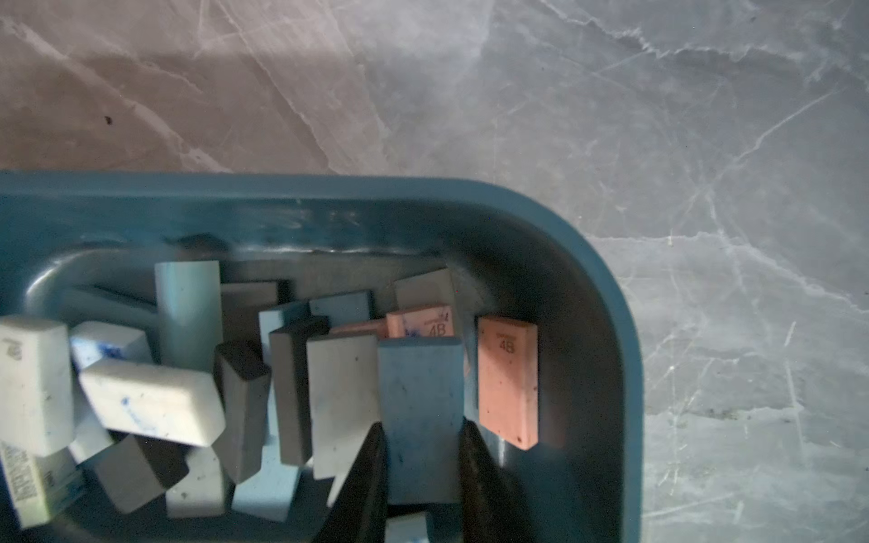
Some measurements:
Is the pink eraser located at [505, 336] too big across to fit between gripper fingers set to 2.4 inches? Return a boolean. False
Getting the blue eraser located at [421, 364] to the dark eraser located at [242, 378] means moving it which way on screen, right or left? Left.
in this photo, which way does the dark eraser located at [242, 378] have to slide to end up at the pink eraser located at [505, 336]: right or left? Right.
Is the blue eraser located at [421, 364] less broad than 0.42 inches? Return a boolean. False
